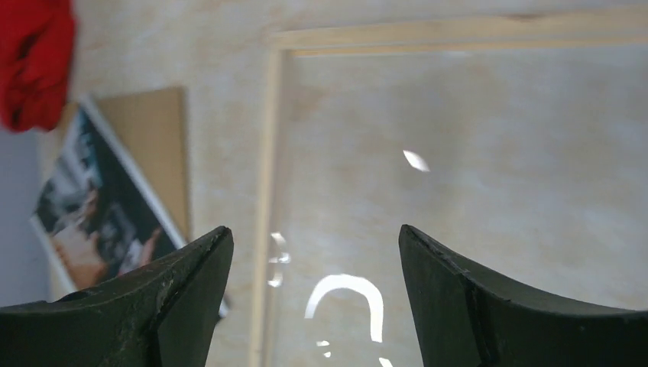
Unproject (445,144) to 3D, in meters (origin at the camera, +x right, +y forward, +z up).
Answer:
(0.097, 0.264, 0.033)

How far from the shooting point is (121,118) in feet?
1.518

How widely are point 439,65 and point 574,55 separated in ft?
0.287

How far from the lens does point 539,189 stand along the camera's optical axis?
0.236m

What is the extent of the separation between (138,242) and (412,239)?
45.1 centimetres

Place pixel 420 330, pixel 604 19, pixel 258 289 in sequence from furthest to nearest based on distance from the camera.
pixel 258 289 > pixel 604 19 > pixel 420 330

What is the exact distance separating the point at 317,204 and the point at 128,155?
1.007 ft

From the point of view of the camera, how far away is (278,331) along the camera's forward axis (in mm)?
359

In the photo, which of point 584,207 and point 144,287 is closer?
point 144,287

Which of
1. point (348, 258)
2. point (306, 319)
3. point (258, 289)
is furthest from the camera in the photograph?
point (258, 289)

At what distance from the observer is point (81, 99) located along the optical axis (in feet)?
1.663

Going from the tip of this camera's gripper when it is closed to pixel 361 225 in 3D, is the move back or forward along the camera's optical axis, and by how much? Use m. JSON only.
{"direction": "forward", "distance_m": 0.154}

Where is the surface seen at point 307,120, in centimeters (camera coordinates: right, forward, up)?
(-1.6, 32.2, 6.3)

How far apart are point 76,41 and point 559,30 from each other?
2.038ft

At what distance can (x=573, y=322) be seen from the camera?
48mm

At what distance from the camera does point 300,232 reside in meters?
0.336

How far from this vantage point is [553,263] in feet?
0.771

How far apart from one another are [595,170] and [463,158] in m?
0.084

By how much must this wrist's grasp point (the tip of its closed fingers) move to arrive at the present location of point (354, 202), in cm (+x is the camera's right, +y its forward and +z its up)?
(3.1, 15.6, 0.5)

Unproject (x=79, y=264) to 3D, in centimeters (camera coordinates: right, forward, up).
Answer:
(-41.0, 54.7, -13.1)

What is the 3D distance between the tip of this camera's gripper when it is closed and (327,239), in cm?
17.6

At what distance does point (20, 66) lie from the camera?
1.622 ft

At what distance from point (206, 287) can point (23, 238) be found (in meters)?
0.720

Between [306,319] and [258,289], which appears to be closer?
[306,319]

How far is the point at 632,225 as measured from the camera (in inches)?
8.39

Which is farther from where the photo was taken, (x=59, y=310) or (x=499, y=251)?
(x=499, y=251)

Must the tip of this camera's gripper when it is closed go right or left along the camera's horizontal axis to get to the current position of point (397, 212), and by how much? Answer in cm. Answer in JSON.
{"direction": "right", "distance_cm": 6.7}
